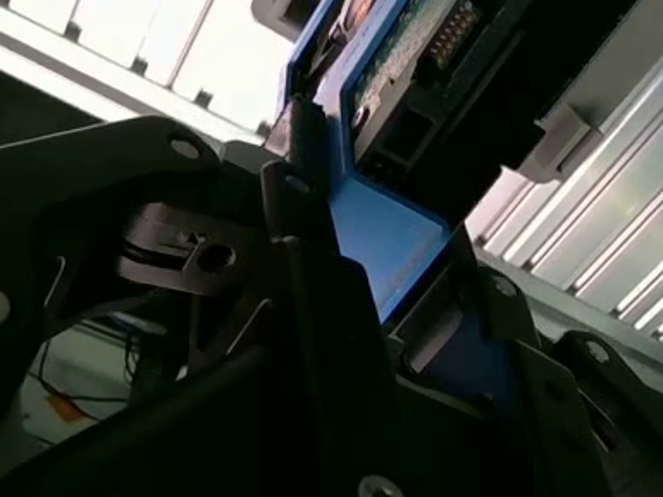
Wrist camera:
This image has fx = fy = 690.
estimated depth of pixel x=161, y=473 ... 6.7 cm
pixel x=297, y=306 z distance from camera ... 8.8 cm
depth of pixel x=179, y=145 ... 11.2 cm
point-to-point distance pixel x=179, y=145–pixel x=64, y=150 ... 2.1 cm
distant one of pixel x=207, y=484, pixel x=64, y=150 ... pixel x=64, y=150
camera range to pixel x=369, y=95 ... 15.1 cm
